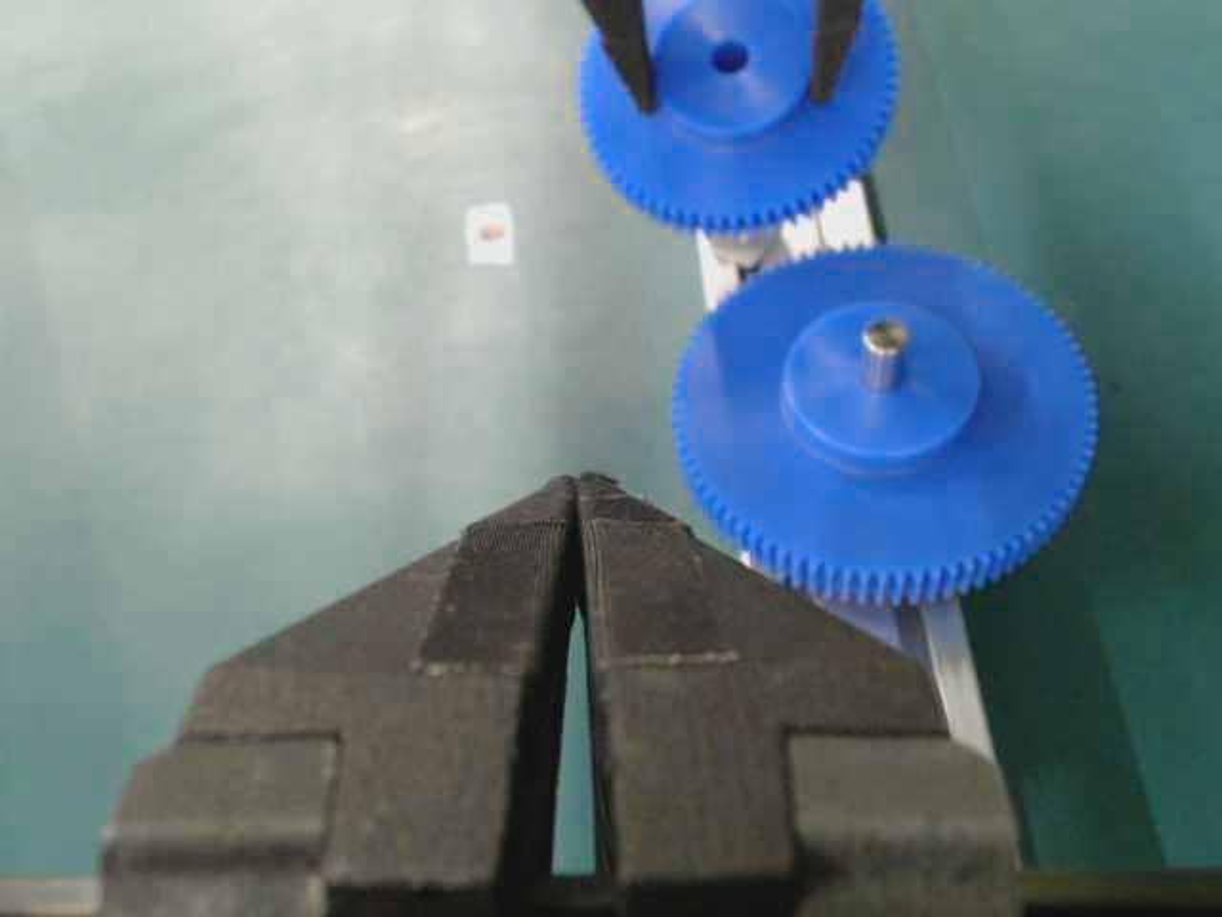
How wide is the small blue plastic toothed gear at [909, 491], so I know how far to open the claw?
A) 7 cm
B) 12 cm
B
